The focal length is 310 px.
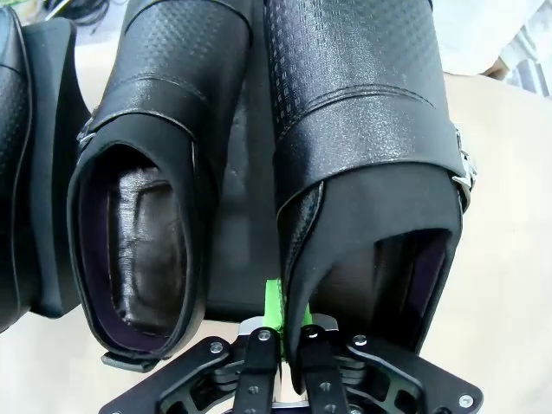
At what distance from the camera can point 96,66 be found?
29.8cm

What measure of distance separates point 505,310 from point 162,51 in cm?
42.4

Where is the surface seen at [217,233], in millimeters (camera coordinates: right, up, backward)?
(-41, -18, -213)

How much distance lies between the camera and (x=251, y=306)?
0.222 meters

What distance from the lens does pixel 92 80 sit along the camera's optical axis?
0.969 ft

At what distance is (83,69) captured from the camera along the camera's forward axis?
0.975 ft

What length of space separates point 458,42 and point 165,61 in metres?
0.361

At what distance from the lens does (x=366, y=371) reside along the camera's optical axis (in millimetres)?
93

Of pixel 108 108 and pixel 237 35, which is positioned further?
pixel 237 35

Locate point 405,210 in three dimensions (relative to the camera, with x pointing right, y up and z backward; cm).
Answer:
(3.6, -0.1, -8.1)

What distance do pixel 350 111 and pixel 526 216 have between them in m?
0.370

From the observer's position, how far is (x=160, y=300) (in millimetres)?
171

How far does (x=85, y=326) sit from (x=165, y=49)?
0.920ft

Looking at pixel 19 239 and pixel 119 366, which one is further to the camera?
pixel 19 239

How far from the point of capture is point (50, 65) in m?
0.184

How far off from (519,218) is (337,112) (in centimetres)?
36.0

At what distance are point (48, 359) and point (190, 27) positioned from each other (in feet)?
1.188

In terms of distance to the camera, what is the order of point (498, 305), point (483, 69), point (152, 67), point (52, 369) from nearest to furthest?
point (152, 67)
point (52, 369)
point (498, 305)
point (483, 69)

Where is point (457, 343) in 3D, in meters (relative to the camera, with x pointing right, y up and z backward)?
(0.204, -0.153, -0.286)

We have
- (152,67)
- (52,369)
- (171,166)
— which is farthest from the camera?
(52,369)

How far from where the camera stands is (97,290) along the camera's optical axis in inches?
5.81

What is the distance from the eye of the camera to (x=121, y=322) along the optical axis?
0.156 metres
